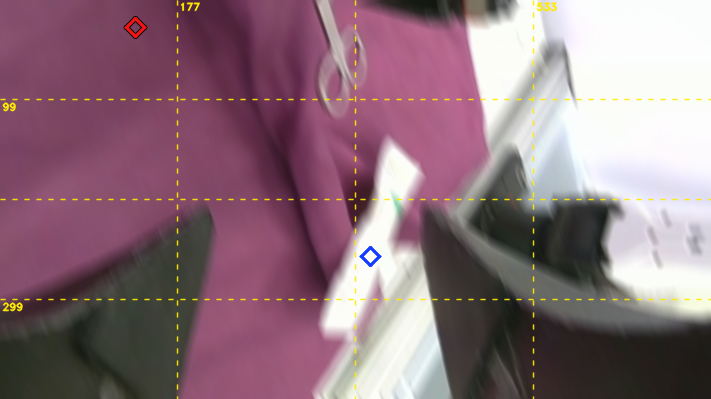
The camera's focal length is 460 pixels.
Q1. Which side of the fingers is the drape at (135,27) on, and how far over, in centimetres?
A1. left 9.3

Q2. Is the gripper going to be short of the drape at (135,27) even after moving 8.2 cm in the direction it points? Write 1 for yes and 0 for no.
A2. 1

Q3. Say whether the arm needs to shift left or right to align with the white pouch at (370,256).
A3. right

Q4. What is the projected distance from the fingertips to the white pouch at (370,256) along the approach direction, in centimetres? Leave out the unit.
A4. 7.5

